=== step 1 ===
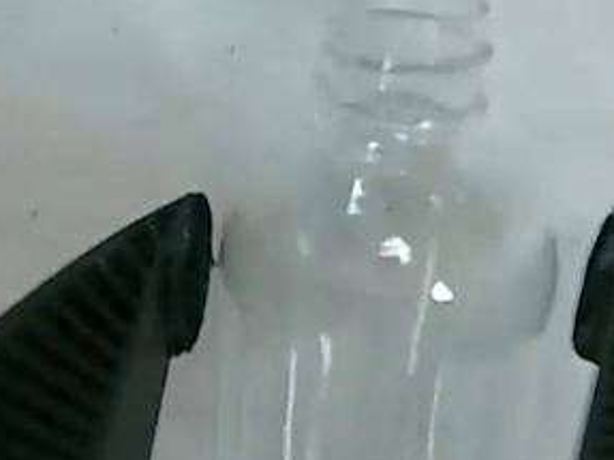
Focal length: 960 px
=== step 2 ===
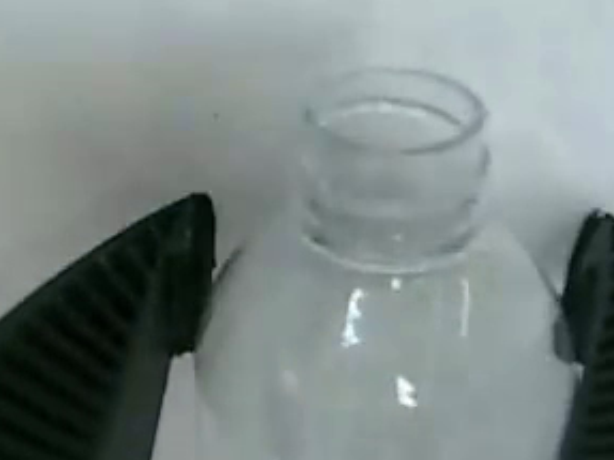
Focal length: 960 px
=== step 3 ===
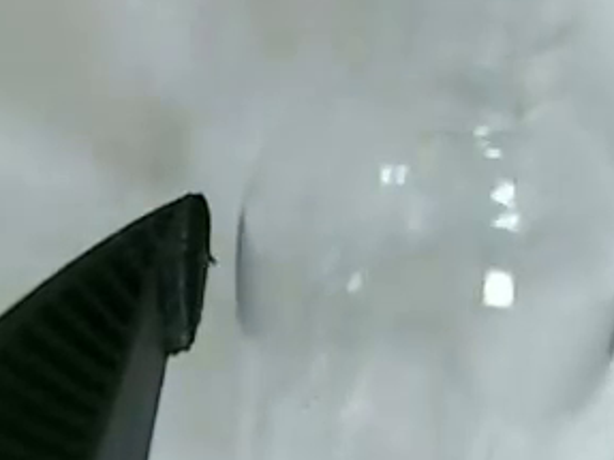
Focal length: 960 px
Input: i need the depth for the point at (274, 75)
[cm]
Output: 13.1 centimetres
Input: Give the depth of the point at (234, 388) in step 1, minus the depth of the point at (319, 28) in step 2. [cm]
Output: 2.8 centimetres
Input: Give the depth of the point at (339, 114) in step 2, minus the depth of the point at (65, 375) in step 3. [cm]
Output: 3.5 centimetres
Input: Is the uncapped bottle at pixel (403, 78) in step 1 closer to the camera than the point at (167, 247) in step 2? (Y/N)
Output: N
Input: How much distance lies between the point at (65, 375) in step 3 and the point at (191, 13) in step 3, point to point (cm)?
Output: 5.1 centimetres
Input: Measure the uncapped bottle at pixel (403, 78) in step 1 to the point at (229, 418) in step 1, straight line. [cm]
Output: 6.4 centimetres
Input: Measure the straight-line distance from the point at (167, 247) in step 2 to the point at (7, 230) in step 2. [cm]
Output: 3.7 centimetres
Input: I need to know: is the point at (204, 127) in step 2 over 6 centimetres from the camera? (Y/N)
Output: Y
